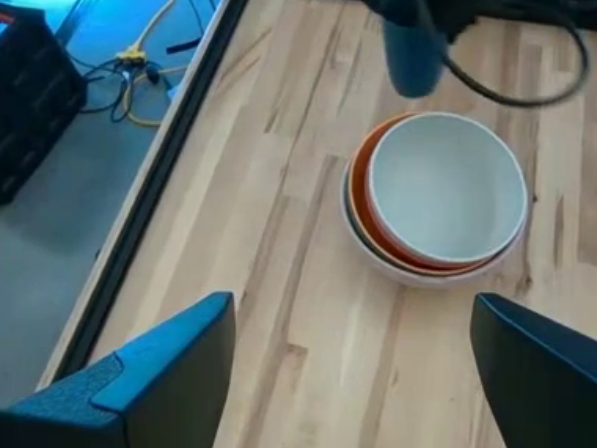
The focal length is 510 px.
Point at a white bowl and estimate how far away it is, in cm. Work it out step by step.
Position in the image: (446, 179)
Edges: (369, 189), (527, 189)
Apparent size = 527 − 369 = 158 px
Real size ≈ 14.9 cm
Distance = focal length × real size ÷ apparent size = 510 × 14.9 ÷ 158 = 48.1 cm
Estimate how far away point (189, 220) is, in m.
0.62
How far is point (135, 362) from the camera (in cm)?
7.1
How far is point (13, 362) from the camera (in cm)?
144.0
